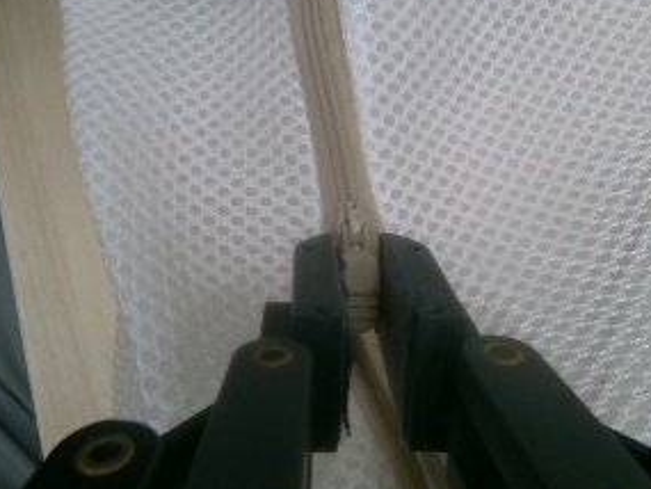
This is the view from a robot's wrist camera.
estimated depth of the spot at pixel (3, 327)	20.6 cm
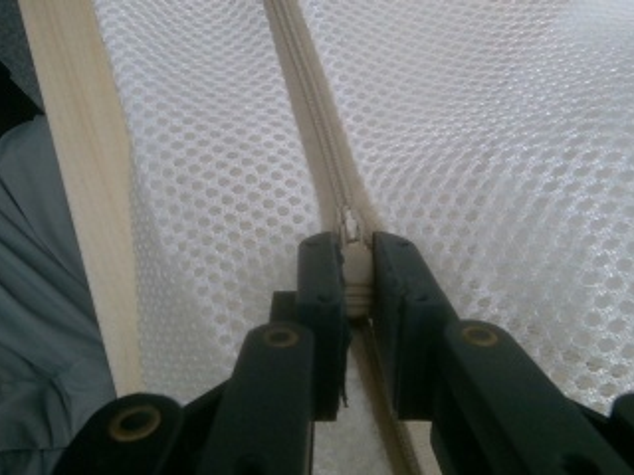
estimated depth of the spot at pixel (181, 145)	10.7 cm
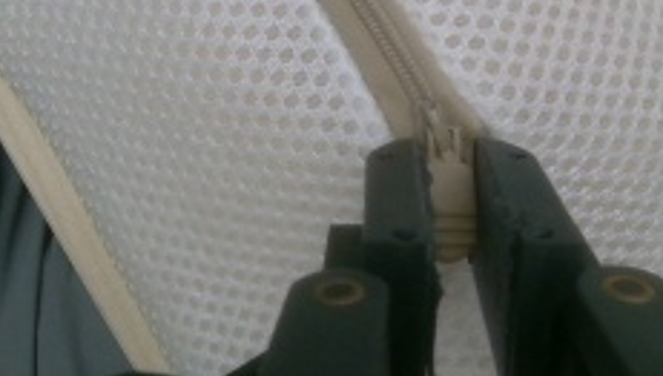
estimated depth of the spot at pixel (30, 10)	14.5 cm
